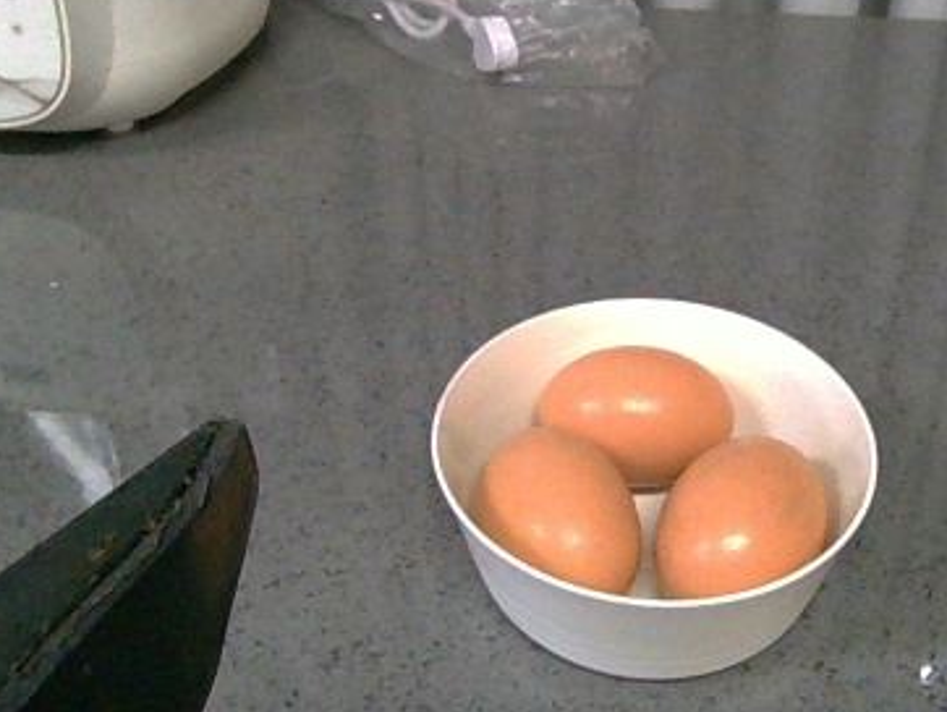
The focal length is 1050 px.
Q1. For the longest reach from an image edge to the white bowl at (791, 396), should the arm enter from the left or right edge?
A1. Left.

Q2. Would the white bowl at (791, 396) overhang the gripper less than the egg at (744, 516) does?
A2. No.

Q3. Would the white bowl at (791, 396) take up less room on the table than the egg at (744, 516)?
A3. No.

